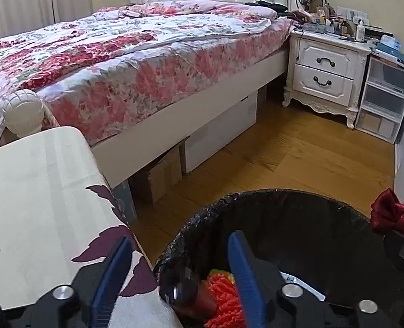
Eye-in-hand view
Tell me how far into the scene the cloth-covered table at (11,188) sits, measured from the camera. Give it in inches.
8.9 inches

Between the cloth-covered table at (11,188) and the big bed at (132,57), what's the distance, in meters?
0.588 meters

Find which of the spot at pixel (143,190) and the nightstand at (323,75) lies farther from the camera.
the nightstand at (323,75)

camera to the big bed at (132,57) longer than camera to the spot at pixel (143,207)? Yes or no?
no

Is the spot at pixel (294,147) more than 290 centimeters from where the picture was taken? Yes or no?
no

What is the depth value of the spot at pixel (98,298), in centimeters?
7.2 centimeters

